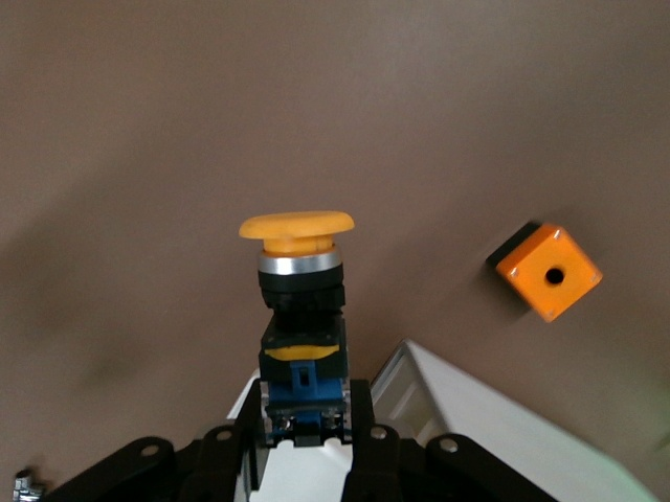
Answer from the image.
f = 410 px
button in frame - Yes.
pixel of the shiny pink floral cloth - Not in the image.
